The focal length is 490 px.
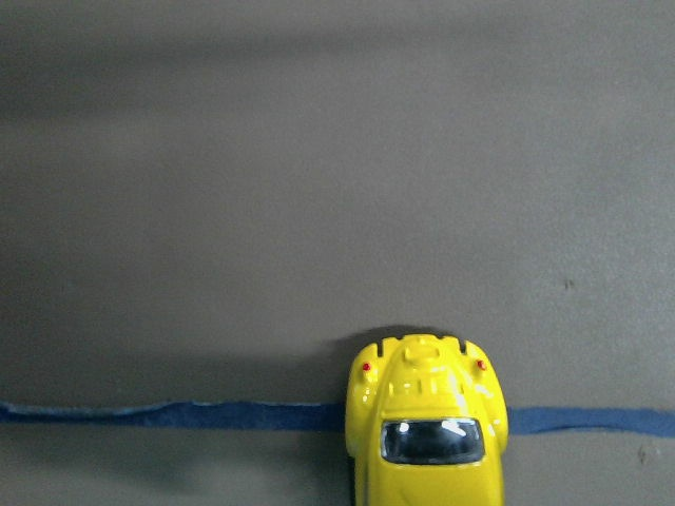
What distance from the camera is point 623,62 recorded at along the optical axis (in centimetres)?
14.5

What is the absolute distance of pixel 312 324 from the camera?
6.26 inches

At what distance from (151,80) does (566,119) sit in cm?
12.8

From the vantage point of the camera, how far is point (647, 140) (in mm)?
147

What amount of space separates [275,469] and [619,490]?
11.5cm

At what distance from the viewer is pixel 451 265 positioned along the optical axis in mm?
154

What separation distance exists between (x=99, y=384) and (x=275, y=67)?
0.393 feet

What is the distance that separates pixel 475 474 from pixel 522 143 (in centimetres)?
9.6

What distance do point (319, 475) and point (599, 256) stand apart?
0.381ft

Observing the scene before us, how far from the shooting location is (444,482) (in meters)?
0.12

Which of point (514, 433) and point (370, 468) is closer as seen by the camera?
point (370, 468)

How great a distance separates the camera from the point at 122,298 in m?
0.16

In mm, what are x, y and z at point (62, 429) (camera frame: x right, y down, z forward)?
(-95, 62, 168)

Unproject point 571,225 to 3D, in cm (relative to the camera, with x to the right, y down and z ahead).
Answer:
(7.2, -0.8, 15.1)

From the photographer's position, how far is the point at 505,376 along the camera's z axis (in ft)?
0.52

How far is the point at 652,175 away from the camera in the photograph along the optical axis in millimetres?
148

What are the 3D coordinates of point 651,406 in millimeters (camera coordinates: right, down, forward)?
(101, 50, 157)

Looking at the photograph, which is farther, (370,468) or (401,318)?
(401,318)

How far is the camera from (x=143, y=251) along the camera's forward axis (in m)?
0.16

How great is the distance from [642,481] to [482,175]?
4.50 inches
